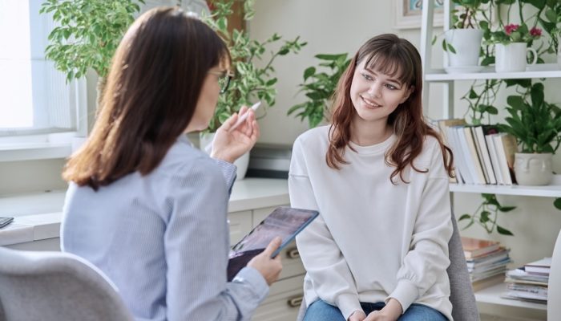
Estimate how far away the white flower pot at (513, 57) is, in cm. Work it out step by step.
Edges: (494, 57), (537, 57)
Real span ≈ 13.3 cm
Span in pixels = 537 − 494 = 43 px
Focal length ≈ 780 px
Distance = focal length × real span / span in pixels = 780 × 13.3 / 43 = 241.3 cm
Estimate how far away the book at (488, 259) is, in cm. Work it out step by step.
Edges: (466, 261), (509, 254)
Real span ≈ 14.4 cm
Span in pixels = √((509 − 466)² + (261 − 254)²) = 44 px
Distance = focal length × real span / span in pixels = 780 × 14.4 / 44 = 255.3 cm
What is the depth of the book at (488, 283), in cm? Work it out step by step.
Edges: (472, 287), (505, 276)
Real span ≈ 11.4 cm
Span in pixels = √((505 − 472)² + (287 − 276)²) = 35 px
Distance = focal length × real span / span in pixels = 780 × 11.4 / 35 = 254.1 cm
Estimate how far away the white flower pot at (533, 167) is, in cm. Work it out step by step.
Edges: (513, 169), (552, 169)
Real span ≈ 12.2 cm
Span in pixels = 552 − 513 = 39 px
Distance = focal length × real span / span in pixels = 780 × 12.2 / 39 = 244.0 cm
